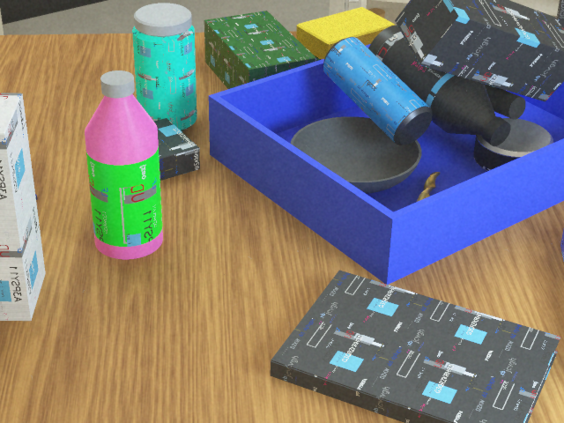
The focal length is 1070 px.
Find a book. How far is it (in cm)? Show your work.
Location: (415, 356)
Endpoints: (299, 324), (538, 396)
Size in the image = sqrt((538 - 299)**2 + (396 - 324)**2) = 250 px
True size ~ 21.1 cm
Depth = focal length * true size / size in the image = 1070 * 21.1 / 250 = 90.3 cm
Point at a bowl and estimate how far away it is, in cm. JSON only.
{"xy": [359, 152], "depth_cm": 120.8}
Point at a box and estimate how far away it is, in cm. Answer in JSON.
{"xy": [251, 48], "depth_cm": 131.4}
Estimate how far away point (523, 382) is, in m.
0.882
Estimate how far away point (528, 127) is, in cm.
120.4
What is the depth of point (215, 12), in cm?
365.1
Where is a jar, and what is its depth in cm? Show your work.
Location: (166, 63)
Endpoints: (135, 68), (195, 66)
Size in the image = sqrt((195 - 135)**2 + (68 - 66)**2) = 60 px
True size ~ 6.8 cm
Depth = focal length * true size / size in the image = 1070 * 6.8 / 60 = 121.3 cm
